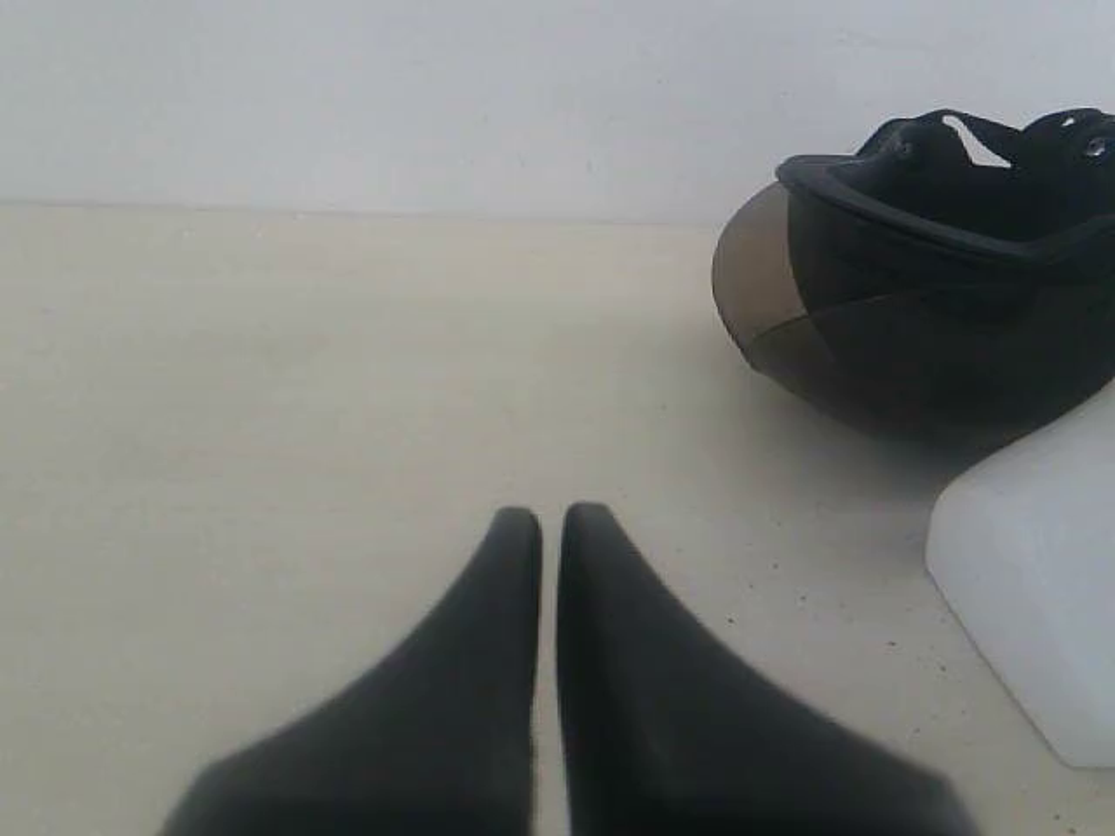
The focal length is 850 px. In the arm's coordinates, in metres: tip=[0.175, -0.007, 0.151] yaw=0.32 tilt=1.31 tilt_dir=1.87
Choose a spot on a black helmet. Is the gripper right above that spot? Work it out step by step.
Black helmet: pixel (978, 330)
Going straight down, the gripper lands: below the image
Offset right in the image ≈ 0.166 m
Offset up in the image ≈ 0.198 m
Image right, in the arm's axes = (cos(yaw), sin(yaw)) = (cos(0.32), sin(0.32)) = (0.949, 0.315)
Image up, in the arm's axes = (-sin(yaw), cos(yaw)) = (-0.315, 0.949)
Move = offset right · image right + offset up · image up = 0.166 · (0.949, 0.315) + 0.198 · (-0.315, 0.949) = (0.095, 0.240) m
Target = tip + move = (0.175, -0.007) + (0.095, 0.240) = (0.270, 0.233) m
Distance to move = √(0.095² + 0.240²) = 0.258 m
Lined up (within 0.02 m)? 0.258 ≥ 0.02, so no
